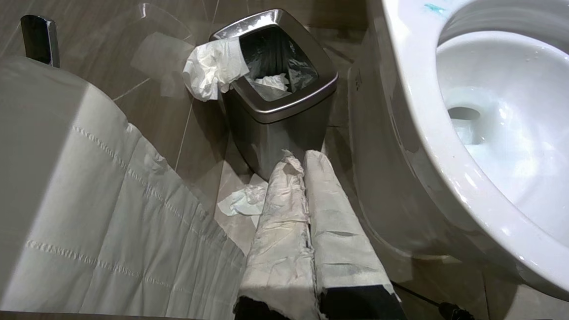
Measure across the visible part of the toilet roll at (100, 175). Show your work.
True size: about 11.0 cm
Edge pixels: (92, 313), (106, 95)
Size in pixels = sqrt((106 - 92)^2 + (313 - 95)^2) = 218 px
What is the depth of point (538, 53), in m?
0.509
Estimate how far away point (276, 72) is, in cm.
71.7
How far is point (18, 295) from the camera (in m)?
0.118
